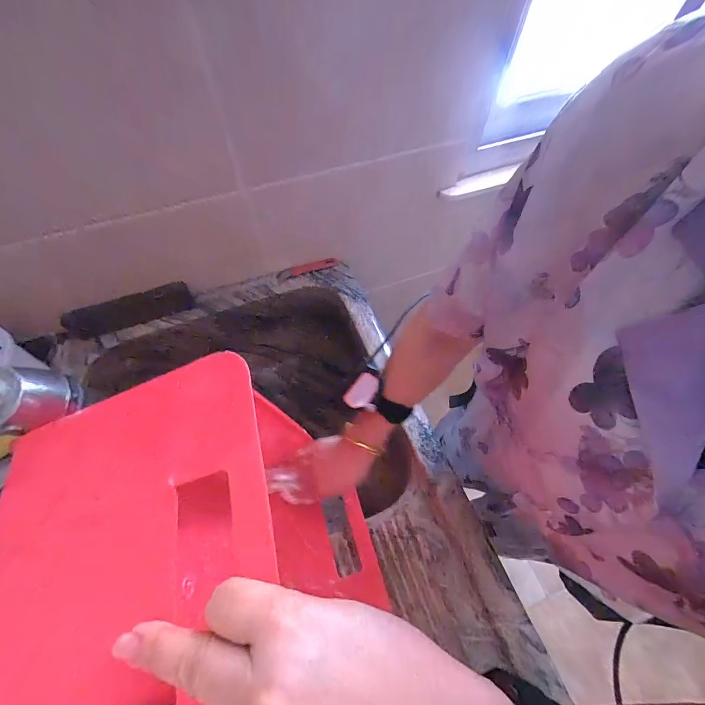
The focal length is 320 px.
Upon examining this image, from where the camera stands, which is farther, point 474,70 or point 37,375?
point 474,70

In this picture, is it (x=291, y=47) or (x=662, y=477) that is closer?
(x=662, y=477)

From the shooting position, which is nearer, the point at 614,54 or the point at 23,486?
the point at 23,486

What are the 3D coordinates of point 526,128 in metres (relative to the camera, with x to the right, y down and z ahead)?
(0.357, -0.460, 0.662)

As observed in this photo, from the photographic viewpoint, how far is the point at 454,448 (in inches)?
22.46

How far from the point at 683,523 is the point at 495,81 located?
0.61 meters

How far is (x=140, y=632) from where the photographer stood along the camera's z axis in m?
0.15

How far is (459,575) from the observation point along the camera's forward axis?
42.6 cm

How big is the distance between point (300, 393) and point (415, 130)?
1.898ft

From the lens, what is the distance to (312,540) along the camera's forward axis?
0.47 meters

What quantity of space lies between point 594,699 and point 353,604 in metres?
1.45

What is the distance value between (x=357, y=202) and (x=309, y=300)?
208 millimetres

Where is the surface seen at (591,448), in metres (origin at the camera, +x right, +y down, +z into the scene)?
(0.151, 0.061, 0.203)

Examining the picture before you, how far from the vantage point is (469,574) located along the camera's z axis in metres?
0.42

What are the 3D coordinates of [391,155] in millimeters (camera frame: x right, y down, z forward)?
(63, -319, 521)

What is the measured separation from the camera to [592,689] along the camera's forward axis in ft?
3.25

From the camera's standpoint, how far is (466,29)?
0.35 meters

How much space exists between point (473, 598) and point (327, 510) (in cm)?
21.9

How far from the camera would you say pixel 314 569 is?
447mm

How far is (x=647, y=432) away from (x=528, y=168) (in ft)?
0.56

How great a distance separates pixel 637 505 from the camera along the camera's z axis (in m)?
0.19

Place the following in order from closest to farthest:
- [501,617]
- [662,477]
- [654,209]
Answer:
[654,209], [662,477], [501,617]

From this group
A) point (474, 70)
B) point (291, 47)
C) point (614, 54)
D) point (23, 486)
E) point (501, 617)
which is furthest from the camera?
point (614, 54)
